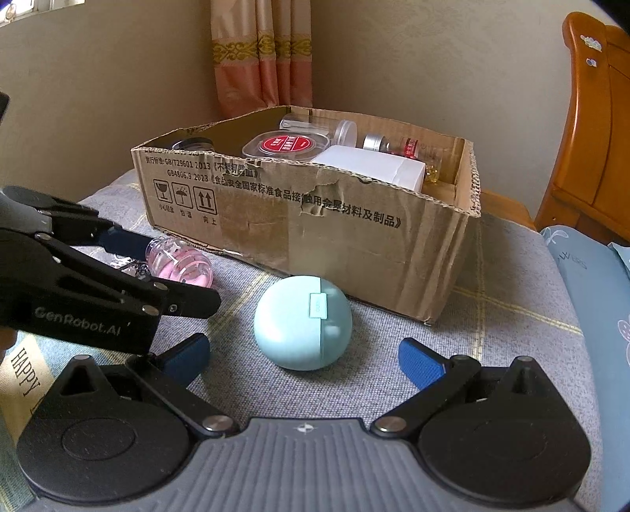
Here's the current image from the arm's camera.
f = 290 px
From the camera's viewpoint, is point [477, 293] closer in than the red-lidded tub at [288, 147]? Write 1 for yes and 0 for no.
1
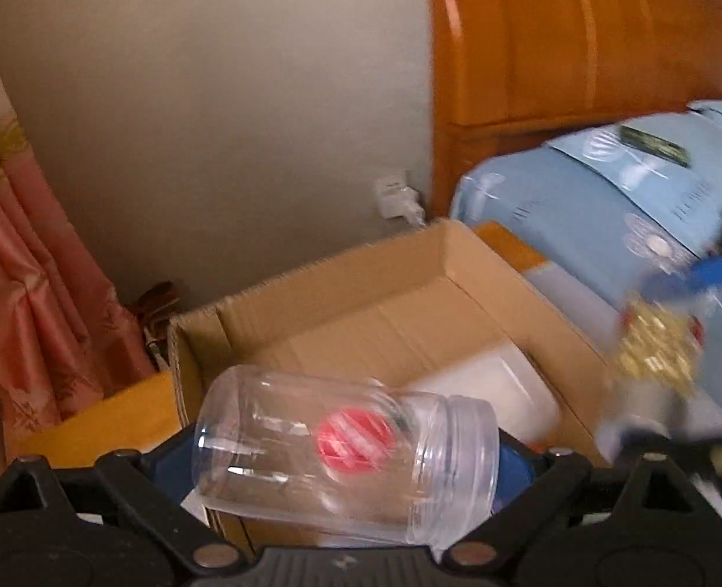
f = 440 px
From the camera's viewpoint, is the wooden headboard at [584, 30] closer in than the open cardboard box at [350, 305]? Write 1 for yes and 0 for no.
0
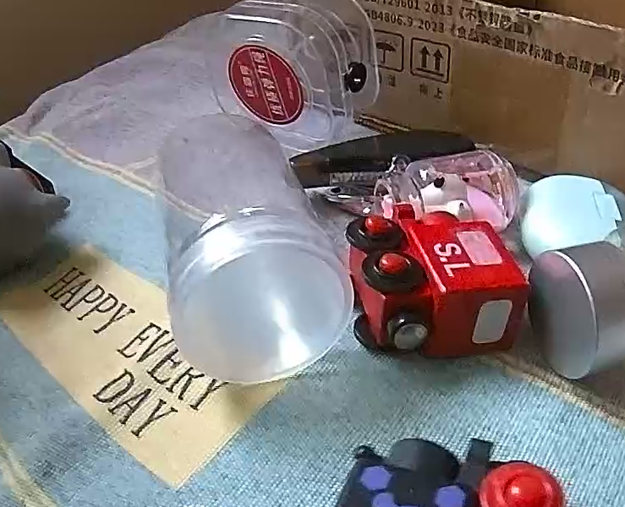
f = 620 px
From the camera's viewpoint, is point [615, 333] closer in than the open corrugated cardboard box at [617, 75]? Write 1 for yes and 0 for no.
1
